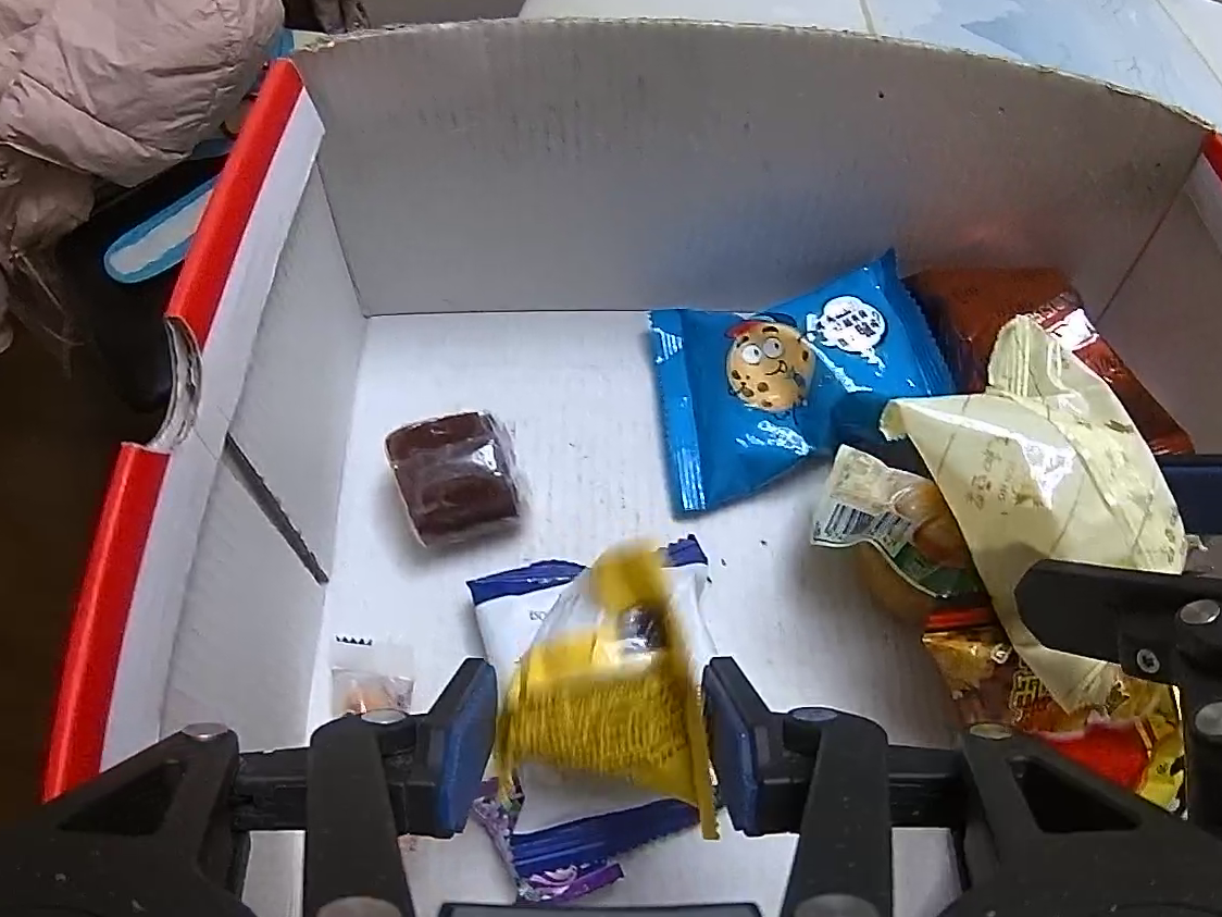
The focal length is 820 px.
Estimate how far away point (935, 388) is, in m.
0.217
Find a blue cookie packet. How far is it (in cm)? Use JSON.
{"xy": [781, 389], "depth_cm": 22.5}
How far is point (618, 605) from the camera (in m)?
0.147
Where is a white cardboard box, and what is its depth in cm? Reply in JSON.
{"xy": [717, 172], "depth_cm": 22.0}
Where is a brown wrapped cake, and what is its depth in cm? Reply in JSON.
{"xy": [451, 493], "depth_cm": 21.0}
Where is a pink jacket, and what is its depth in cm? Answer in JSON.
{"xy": [107, 31], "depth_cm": 56.2}
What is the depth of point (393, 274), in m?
0.251
